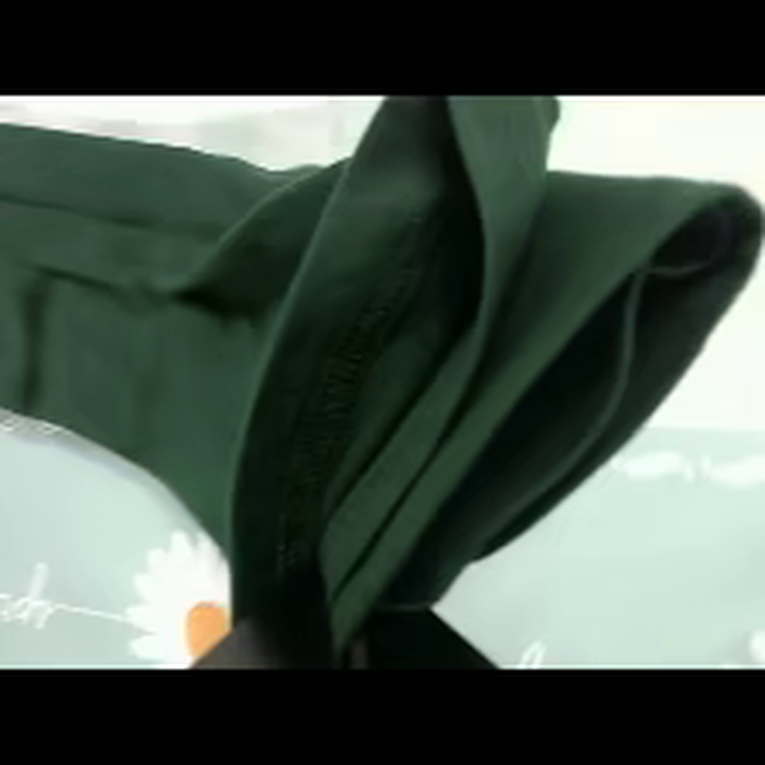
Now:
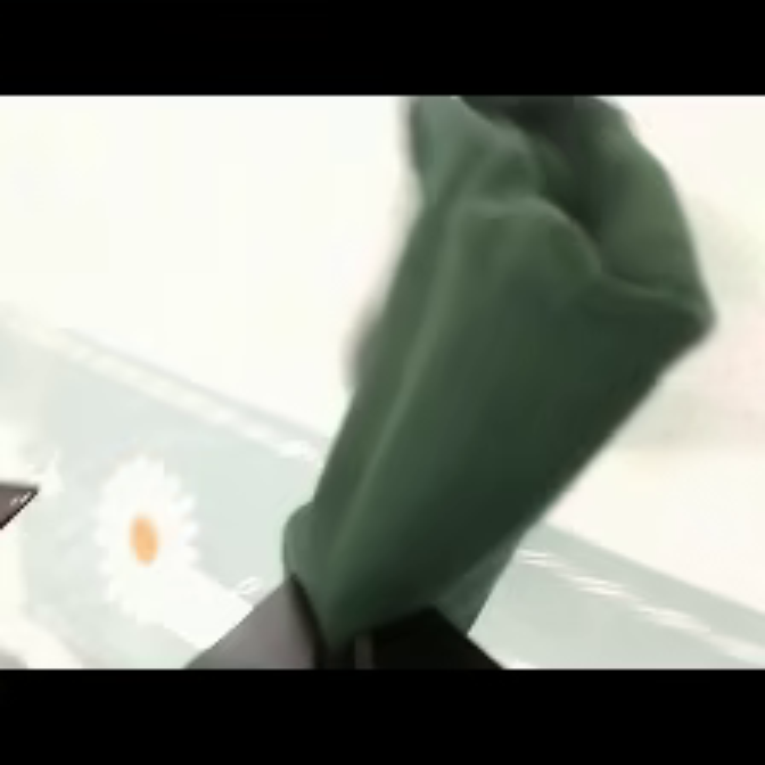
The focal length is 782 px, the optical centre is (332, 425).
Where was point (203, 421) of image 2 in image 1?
out of view
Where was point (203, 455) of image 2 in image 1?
out of view
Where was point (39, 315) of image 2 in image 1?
out of view
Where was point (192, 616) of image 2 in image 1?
out of view
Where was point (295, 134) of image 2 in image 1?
out of view
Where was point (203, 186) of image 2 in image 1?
out of view
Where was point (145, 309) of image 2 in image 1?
out of view
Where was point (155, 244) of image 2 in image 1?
out of view
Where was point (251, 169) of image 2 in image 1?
out of view
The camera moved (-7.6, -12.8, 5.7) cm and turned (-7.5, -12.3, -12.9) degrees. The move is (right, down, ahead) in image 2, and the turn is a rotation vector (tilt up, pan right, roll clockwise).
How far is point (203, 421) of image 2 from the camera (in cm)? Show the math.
Same point in image 1: out of view, so can't triangulate
Depth by eye ~ 55.3 cm
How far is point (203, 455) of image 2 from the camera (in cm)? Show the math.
Same point in image 1: out of view, so can't triangulate
Depth by eye ~ 55.5 cm
